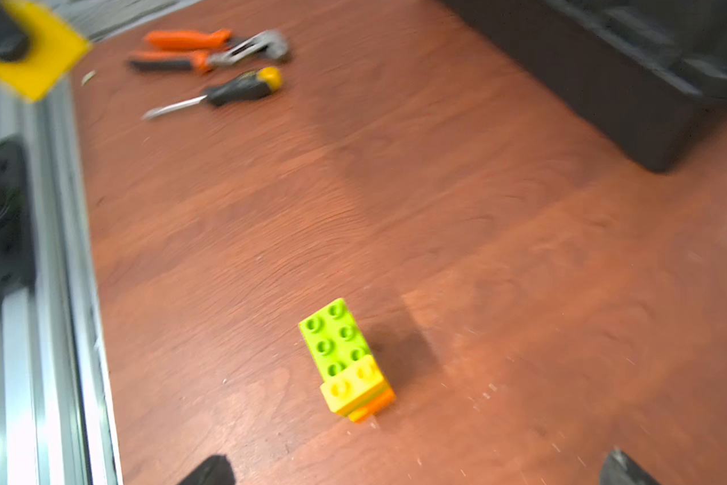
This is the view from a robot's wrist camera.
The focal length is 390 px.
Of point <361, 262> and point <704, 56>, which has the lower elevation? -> point <361, 262>
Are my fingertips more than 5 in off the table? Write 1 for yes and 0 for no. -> 1
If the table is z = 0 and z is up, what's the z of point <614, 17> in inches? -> roughly 4.5 in
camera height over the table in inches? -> roughly 11.6 in
